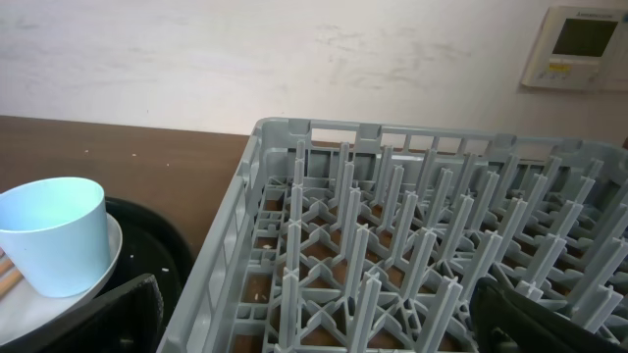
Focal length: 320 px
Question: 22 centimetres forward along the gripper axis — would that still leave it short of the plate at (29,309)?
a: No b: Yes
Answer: a

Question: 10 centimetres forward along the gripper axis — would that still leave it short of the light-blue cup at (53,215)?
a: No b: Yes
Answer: b

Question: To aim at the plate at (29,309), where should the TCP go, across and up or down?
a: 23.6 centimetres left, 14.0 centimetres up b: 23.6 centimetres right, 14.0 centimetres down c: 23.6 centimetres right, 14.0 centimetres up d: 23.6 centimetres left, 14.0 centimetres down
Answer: d

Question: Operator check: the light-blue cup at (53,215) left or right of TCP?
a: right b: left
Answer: b

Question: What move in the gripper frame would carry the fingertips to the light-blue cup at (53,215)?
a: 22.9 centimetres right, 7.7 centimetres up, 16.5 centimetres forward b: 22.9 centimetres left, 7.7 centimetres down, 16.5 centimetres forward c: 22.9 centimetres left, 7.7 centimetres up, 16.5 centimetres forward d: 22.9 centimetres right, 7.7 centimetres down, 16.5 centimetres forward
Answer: b

